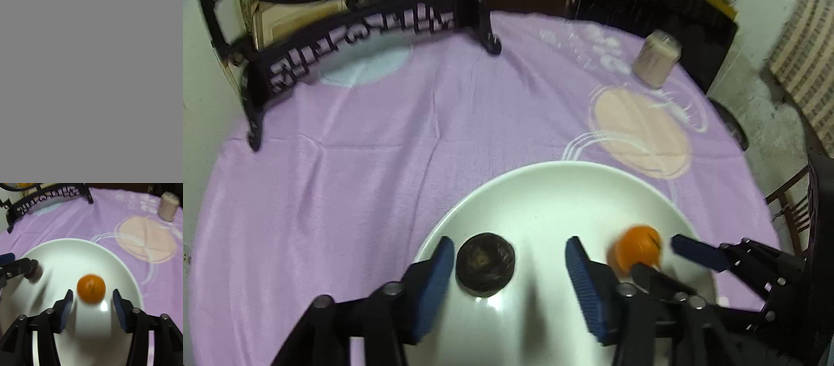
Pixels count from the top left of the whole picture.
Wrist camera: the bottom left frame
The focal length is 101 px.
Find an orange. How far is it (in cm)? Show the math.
Location: (91, 288)
Opposite edges: (76, 289), (105, 289)
Span in pixels = 105 - 76 = 29 px
True span ≈ 4.0 cm
Distance = focal length * true span / span in pixels = 101 * 4.0 / 29 = 13.9 cm
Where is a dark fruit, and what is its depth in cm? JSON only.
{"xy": [33, 268], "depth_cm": 15.5}
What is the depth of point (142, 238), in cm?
20.5
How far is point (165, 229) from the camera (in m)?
0.215
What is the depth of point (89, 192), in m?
0.299
